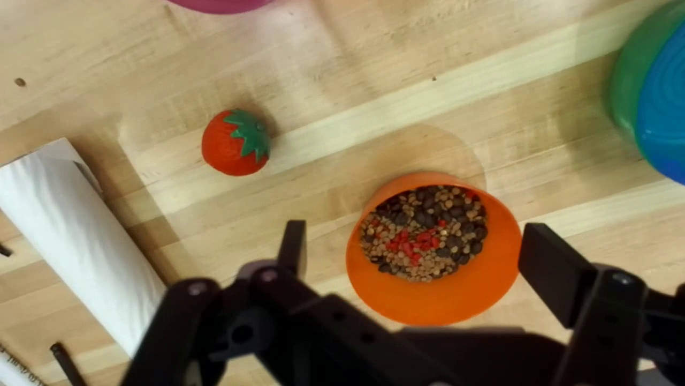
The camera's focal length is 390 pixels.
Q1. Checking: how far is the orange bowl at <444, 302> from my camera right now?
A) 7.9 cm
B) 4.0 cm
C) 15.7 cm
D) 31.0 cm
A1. D

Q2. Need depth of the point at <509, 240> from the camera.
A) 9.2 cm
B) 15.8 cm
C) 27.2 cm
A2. C

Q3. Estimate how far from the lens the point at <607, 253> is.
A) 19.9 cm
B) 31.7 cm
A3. B

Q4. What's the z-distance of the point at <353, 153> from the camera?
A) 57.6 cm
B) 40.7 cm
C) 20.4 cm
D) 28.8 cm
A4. D

